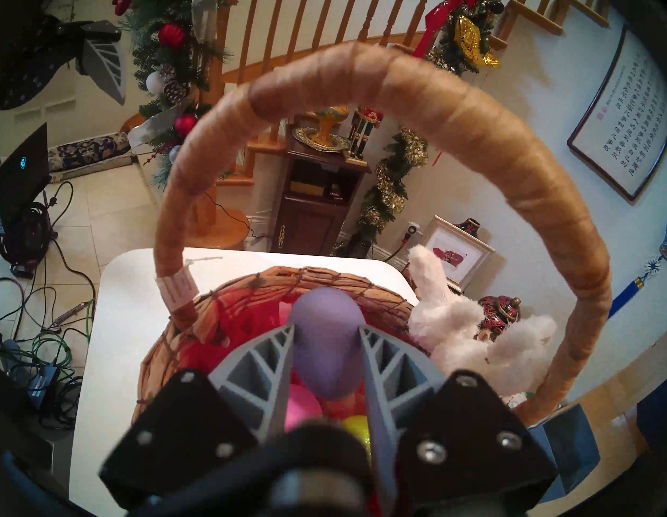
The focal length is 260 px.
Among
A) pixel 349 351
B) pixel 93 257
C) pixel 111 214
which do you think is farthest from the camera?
pixel 111 214

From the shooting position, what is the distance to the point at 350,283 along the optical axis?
0.239 meters

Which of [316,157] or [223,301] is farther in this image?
[316,157]

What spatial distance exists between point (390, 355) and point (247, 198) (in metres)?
1.376

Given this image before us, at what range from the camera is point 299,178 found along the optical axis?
3.529 feet

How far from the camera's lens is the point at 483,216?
3.966 ft

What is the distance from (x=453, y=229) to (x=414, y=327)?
110.4 centimetres

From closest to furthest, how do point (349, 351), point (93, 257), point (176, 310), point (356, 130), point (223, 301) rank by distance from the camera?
point (349, 351)
point (176, 310)
point (223, 301)
point (356, 130)
point (93, 257)

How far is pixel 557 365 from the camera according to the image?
0.296ft

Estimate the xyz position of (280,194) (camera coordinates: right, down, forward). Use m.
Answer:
(-0.218, -0.266, 1.060)

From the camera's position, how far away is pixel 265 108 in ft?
0.198

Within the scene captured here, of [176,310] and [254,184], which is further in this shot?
[254,184]

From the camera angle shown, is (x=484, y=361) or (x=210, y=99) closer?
(x=484, y=361)

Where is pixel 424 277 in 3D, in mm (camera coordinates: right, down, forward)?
(68, 14, 193)

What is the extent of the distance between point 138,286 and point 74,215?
60.92 inches

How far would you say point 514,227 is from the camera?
1.135m

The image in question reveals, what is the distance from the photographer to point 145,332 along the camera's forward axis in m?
0.261

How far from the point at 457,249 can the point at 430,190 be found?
326 millimetres

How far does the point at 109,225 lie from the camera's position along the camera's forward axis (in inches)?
49.15

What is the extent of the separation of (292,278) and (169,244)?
124 mm

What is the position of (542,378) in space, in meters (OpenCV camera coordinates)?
(0.094, 0.054, 0.102)

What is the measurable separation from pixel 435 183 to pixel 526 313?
2.518 feet

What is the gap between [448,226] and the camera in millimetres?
1175
